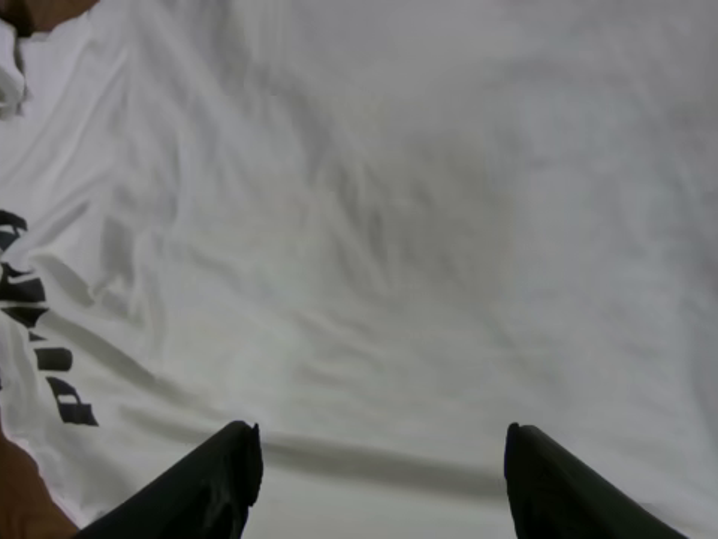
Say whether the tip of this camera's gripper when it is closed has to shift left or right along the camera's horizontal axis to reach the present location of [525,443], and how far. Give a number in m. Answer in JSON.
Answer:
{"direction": "right", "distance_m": 0.025}

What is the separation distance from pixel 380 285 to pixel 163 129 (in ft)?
0.490

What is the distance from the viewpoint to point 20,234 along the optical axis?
1.365ft

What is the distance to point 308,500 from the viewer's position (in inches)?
10.61

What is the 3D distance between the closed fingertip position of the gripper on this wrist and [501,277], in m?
0.090

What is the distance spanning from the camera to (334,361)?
0.748 feet

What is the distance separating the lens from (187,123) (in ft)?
0.806

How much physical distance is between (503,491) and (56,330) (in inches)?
15.52

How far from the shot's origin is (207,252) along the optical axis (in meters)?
0.265

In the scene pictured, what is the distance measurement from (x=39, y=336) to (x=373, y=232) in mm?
398

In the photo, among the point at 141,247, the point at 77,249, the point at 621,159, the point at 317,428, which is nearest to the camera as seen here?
the point at 621,159

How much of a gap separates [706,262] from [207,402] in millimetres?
274

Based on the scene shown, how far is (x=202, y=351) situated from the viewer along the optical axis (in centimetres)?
29.5

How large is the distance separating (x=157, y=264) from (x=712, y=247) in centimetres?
27.8

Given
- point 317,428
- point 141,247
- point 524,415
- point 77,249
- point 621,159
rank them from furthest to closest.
1. point 77,249
2. point 141,247
3. point 317,428
4. point 524,415
5. point 621,159

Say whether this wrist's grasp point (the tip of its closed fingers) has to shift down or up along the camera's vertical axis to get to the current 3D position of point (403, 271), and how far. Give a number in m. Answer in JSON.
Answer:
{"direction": "up", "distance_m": 0.034}

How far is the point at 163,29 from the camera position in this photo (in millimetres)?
238

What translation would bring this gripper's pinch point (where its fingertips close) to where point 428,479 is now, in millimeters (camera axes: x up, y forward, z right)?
(-58, 117, 26)

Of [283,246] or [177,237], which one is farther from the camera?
[177,237]

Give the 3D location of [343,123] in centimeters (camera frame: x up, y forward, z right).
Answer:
(5.7, 18.9, -0.6)

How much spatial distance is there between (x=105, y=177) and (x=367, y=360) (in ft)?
0.687

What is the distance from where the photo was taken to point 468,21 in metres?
0.150

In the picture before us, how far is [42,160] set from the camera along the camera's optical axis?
13.97 inches

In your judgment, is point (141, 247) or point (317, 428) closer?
point (317, 428)

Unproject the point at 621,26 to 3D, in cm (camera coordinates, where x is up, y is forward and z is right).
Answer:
(6.6, 12.6, 7.1)

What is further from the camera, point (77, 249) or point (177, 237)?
point (77, 249)

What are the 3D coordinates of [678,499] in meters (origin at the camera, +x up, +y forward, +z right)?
(-0.073, 0.149, 0.102)
